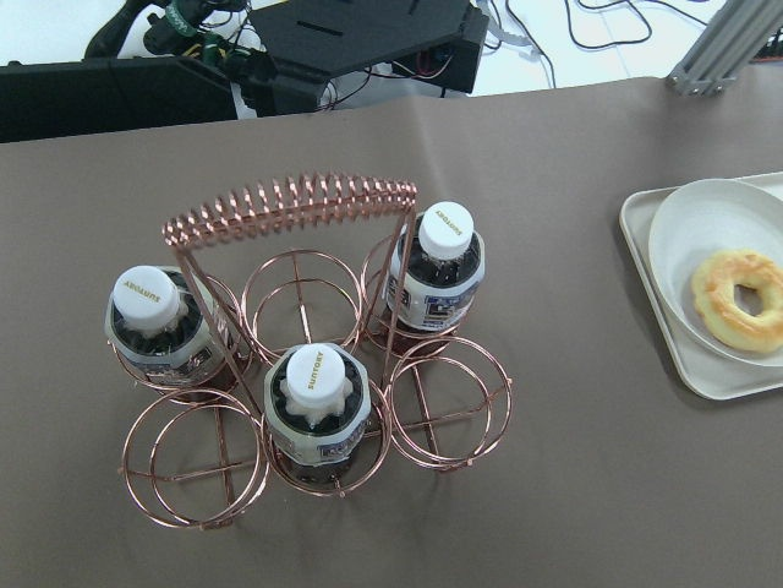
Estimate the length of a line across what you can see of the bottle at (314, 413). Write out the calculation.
Physical size: about 6.1 cm
Opposite edges: (264, 413), (368, 413)
Apparent size = 368 - 264 = 104 px
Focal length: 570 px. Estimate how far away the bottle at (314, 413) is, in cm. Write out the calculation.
Depth = focal length * physical size / apparent size = 570 * 6.1 / 104 = 33.4 cm
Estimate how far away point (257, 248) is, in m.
0.541
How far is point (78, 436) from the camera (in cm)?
48.3
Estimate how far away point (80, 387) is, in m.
0.499
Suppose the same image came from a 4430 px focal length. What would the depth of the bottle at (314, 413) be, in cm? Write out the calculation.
Depth = focal length * physical size / apparent size = 4430 * 6.1 / 104 = 259.8 cm
